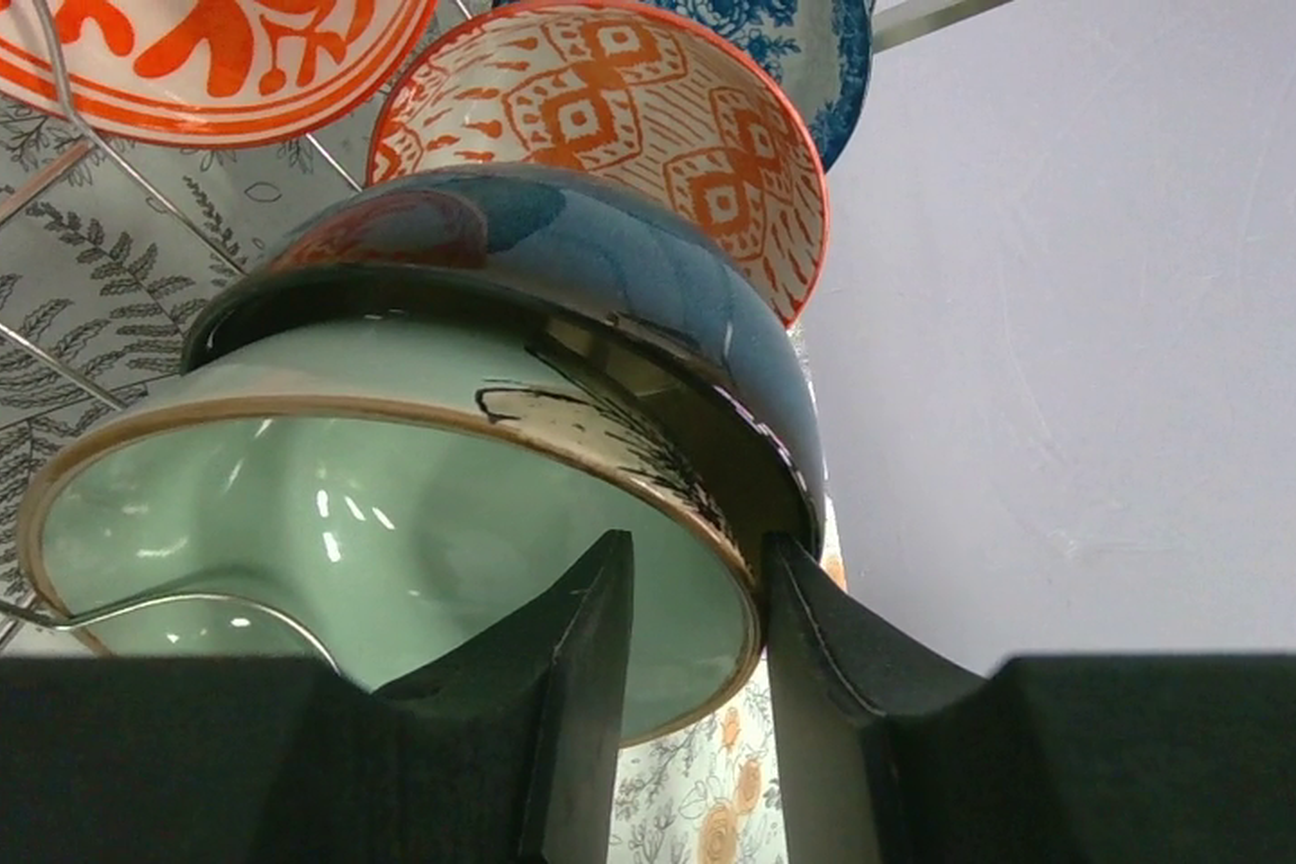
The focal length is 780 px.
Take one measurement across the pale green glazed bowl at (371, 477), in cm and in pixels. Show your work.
Actual size ~ 9.4 cm
Edge pixels: (81, 438), (747, 573)
Size in pixels = sqrt((747 - 81)**2 + (573 - 438)**2) = 680 px
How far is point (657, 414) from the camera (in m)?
0.117
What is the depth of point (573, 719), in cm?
8.1
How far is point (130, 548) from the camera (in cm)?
13.3
